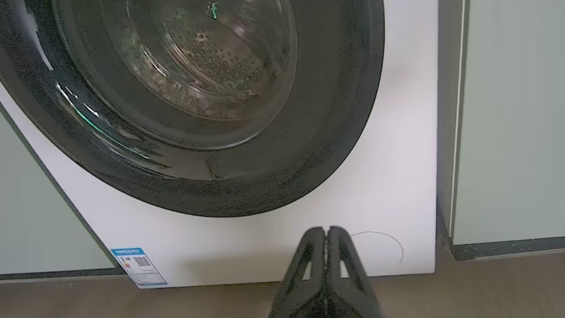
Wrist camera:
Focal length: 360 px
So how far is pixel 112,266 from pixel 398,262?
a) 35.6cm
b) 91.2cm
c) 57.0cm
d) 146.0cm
c)
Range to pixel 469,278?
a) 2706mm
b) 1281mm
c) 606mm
c)
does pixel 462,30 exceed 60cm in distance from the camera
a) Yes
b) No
b)
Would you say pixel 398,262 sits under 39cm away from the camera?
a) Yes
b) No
b)
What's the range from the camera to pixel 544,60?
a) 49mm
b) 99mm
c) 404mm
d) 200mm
c)
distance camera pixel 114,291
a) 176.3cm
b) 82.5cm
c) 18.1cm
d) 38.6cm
b)
